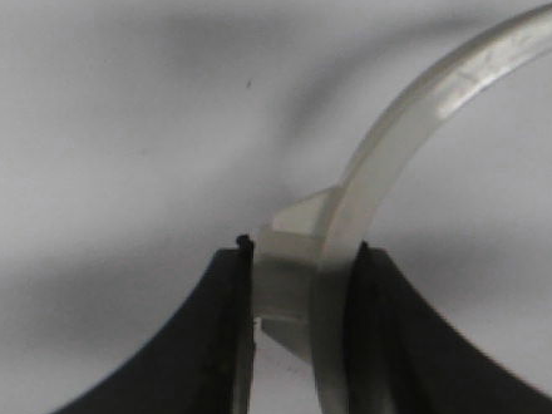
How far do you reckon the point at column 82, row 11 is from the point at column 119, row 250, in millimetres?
68mm
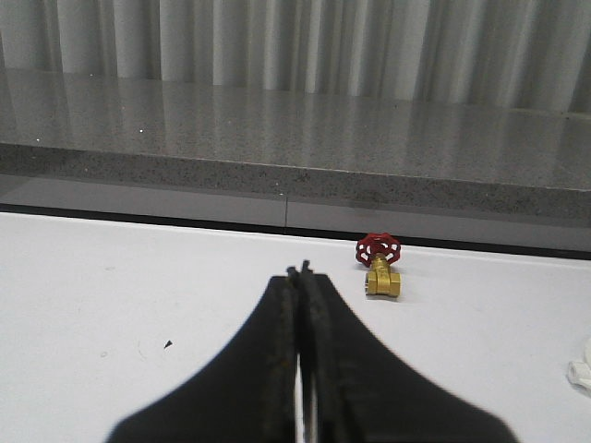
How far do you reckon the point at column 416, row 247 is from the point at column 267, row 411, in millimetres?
555mm
